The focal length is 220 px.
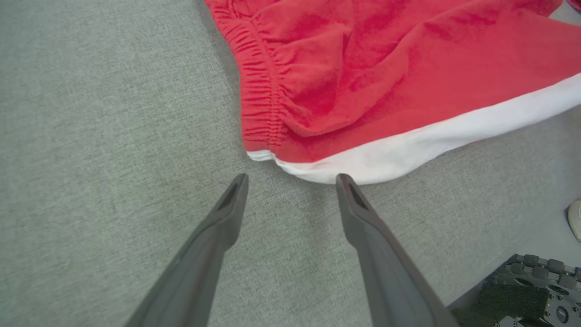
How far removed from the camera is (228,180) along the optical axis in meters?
0.11

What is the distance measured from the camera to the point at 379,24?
0.14m

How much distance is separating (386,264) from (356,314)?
0.07 m

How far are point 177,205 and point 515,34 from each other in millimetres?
271

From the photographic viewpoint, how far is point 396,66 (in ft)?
0.43

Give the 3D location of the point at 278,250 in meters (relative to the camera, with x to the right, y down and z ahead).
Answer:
(-0.005, 0.046, 0.110)

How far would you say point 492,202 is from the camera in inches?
5.34

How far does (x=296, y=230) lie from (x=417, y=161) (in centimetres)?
8.1

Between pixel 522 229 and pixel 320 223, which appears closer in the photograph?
pixel 320 223

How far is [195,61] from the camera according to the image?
0.13m

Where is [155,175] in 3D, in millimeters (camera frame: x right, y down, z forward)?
(-66, 9, 110)

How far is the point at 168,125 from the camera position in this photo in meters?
0.12

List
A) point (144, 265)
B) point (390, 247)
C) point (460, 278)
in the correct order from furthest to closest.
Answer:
point (460, 278), point (144, 265), point (390, 247)

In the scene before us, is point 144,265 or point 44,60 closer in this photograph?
point 144,265

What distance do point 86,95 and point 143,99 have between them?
0.105 feet

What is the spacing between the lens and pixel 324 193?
0.12 meters

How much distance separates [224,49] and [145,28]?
2.08 inches

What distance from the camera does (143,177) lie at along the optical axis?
109 mm

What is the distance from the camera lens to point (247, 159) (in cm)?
11.8

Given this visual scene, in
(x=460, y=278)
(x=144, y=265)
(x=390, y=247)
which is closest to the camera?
(x=390, y=247)

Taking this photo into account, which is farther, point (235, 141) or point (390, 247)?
point (235, 141)

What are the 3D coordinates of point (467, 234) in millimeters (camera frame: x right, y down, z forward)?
(107, 46, 128)

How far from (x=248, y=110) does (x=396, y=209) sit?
9.7cm
